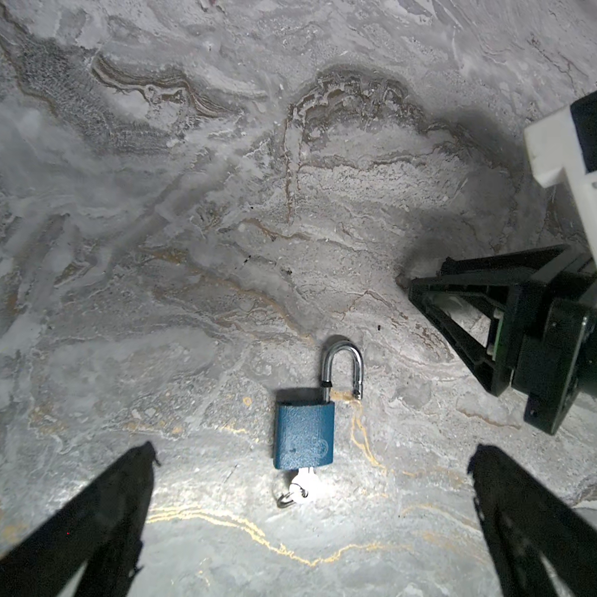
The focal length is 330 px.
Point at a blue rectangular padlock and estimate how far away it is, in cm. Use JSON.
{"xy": [305, 421], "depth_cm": 20.4}
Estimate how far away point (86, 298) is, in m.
0.183
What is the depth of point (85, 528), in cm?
7.0
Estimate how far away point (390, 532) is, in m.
0.229
